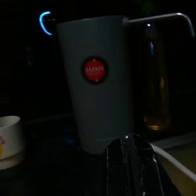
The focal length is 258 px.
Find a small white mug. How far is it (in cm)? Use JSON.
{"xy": [0, 140], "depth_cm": 44.7}
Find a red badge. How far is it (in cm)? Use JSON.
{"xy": [96, 80], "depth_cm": 43.0}
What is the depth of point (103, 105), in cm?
44.6
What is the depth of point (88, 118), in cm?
45.9
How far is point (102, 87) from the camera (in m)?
0.43
